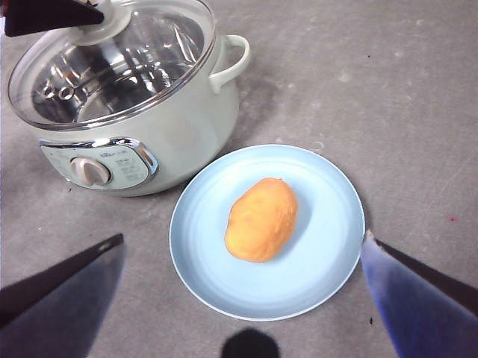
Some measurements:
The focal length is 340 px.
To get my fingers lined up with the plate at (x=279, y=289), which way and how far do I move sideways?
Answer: right 3.4 cm
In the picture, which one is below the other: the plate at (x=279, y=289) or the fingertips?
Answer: the plate at (x=279, y=289)
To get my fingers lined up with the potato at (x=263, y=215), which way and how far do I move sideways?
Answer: right 1.7 cm
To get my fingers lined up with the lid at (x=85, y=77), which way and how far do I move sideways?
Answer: left 21.6 cm
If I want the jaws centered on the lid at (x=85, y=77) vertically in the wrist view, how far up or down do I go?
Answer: up 3.3 cm
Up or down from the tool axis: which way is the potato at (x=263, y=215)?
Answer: down
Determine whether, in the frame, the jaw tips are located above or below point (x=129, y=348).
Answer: above
